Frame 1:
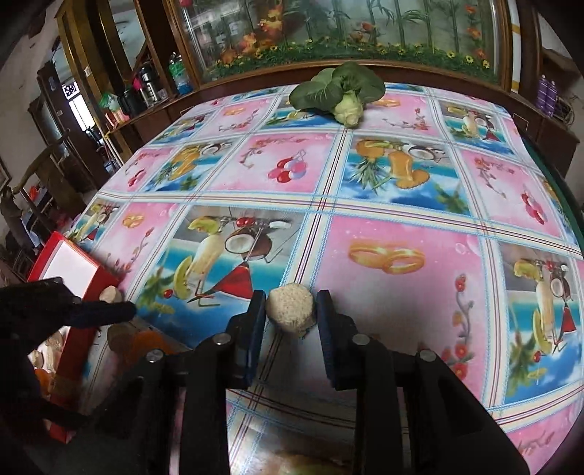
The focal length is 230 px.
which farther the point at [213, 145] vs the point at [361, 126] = point at [213, 145]
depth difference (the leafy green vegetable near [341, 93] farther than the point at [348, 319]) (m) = 0.153
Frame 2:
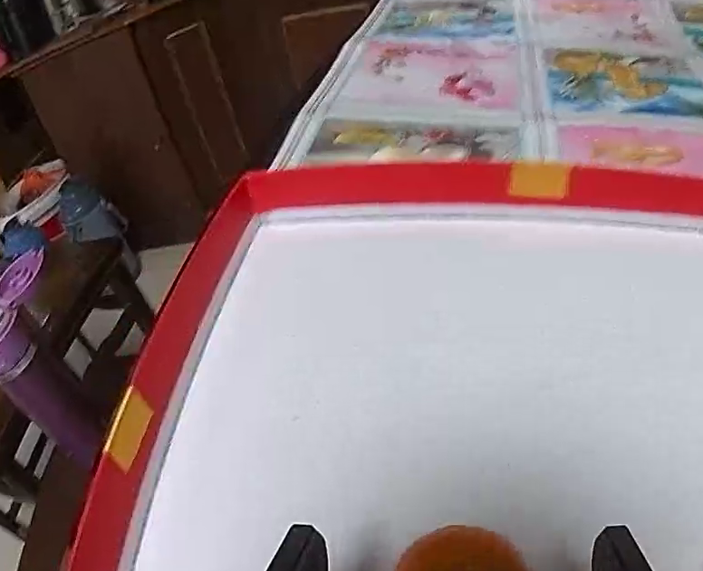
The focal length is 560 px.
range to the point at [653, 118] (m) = 0.313
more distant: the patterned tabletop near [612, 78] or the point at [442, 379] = patterned tabletop near [612, 78]
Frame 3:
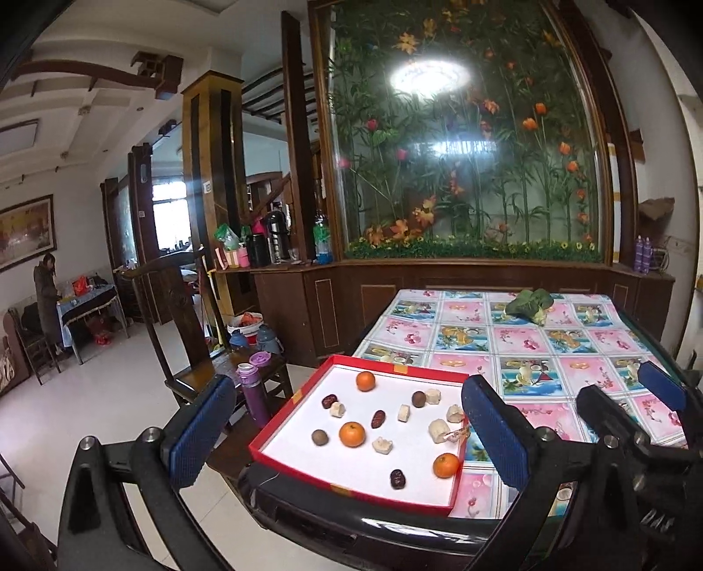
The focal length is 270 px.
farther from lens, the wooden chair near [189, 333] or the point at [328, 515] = wooden chair near [189, 333]
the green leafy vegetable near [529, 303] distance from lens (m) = 0.613
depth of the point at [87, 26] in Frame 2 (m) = 1.296
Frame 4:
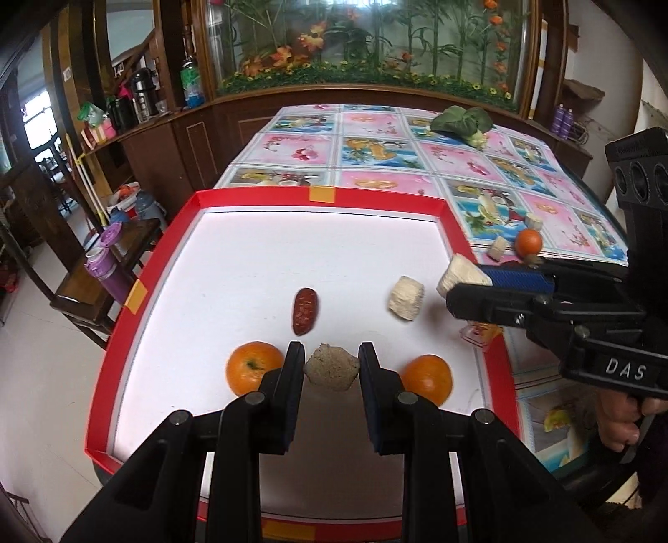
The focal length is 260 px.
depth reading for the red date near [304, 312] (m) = 0.161
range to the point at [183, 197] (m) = 1.325
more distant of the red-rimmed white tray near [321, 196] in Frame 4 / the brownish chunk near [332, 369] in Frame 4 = red-rimmed white tray
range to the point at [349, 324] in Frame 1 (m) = 0.090
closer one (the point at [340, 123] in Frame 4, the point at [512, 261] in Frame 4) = point at [512, 261] in Frame 4
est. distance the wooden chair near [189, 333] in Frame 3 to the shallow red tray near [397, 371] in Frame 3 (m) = 0.980
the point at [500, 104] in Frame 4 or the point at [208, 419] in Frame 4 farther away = point at [500, 104] in Frame 4
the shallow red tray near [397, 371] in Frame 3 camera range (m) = 0.472
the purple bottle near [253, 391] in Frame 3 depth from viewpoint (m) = 0.685
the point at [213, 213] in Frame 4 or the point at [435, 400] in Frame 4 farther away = point at [213, 213] in Frame 4
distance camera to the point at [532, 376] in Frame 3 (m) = 0.412
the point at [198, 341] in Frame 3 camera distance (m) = 1.078
